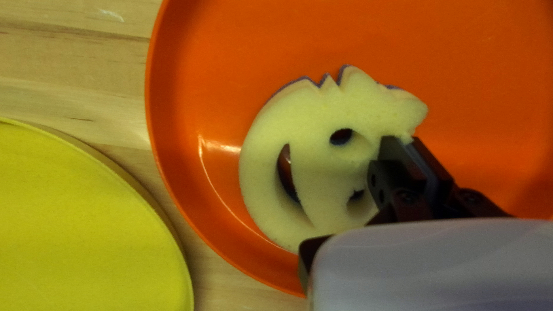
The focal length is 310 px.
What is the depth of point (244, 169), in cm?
16.8
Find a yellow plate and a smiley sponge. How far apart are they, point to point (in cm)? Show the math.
Yellow plate: at (75, 224), depth ≈ 22.1 cm
Smiley sponge: at (322, 172), depth ≈ 16.3 cm
Offset in the image plane ≈ 17.4 cm
Depth offset = 22.1 − 16.3 = 5.8 cm
Distance = √(offset in the image plane² + depth offset²) = √(17.4² + 5.8²) = 18.3 cm
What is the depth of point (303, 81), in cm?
15.4
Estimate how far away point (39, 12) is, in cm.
17.5
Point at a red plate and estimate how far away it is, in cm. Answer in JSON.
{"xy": [472, 63], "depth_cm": 17.4}
